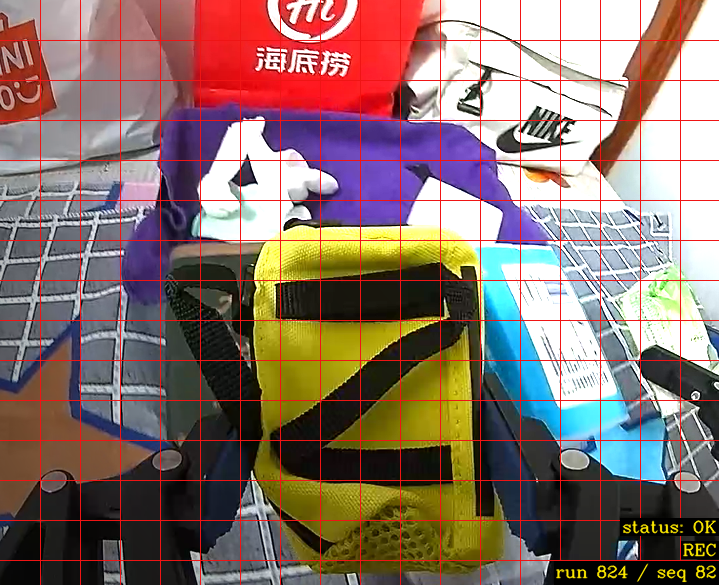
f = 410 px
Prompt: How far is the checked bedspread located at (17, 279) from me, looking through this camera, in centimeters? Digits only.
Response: 24.8

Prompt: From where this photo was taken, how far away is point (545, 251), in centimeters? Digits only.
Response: 31.7

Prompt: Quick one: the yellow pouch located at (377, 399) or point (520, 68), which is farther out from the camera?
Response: point (520, 68)

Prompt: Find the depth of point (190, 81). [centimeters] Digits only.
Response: 39.1

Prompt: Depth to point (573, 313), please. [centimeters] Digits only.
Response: 28.3

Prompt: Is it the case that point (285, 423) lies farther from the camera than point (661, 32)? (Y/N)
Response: N

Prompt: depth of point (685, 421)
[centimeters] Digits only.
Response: 31.0

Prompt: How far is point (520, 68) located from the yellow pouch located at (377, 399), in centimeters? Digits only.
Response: 47.4

